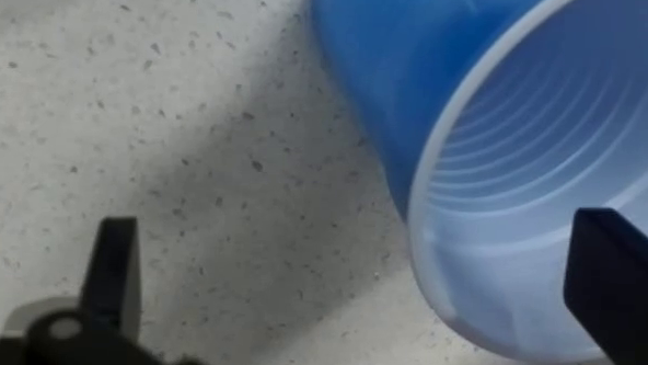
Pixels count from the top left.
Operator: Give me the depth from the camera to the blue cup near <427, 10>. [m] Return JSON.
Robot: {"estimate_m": 0.172}
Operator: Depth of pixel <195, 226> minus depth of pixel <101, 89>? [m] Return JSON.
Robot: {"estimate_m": 0.037}
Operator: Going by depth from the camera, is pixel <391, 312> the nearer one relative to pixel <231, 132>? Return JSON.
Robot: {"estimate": false}
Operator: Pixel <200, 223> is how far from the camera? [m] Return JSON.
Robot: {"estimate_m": 0.278}
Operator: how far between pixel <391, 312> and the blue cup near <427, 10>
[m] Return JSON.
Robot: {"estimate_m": 0.180}
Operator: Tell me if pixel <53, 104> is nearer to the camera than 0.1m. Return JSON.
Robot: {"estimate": false}
